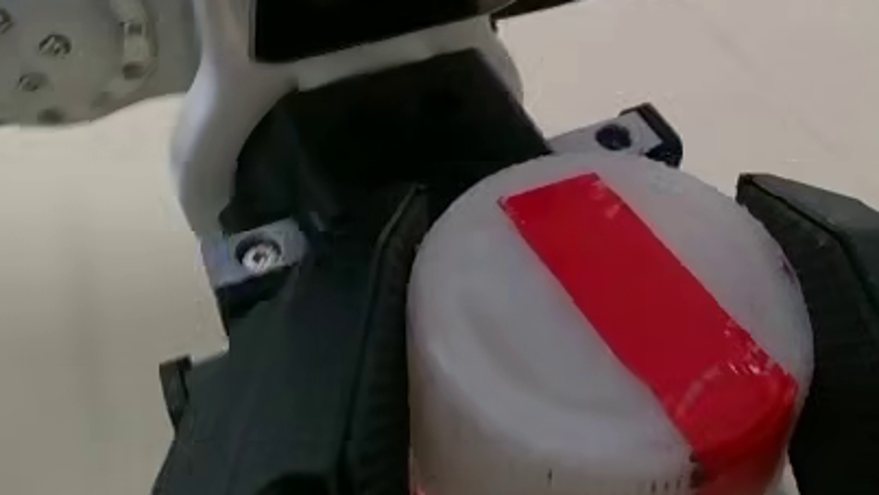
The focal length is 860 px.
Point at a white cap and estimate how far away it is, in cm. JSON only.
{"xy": [594, 354], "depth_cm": 7.5}
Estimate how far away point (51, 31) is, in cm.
16.8
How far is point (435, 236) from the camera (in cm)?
8.7
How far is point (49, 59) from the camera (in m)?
0.172
